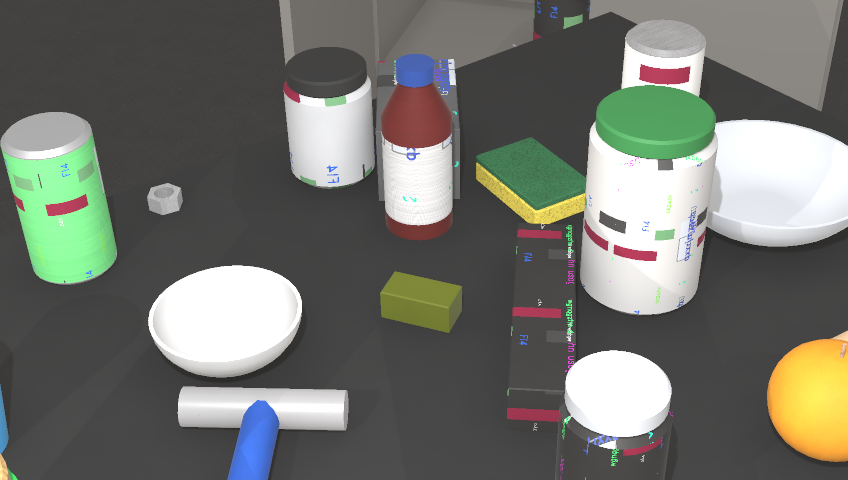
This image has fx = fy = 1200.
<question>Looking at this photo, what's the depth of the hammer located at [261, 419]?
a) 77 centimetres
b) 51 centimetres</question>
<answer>a)</answer>
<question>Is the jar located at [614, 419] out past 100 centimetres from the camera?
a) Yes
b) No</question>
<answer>b)</answer>
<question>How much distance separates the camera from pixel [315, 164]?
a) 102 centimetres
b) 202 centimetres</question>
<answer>a)</answer>
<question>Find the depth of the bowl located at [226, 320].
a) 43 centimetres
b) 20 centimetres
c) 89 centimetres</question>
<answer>c)</answer>
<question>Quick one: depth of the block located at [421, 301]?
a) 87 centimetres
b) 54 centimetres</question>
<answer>a)</answer>
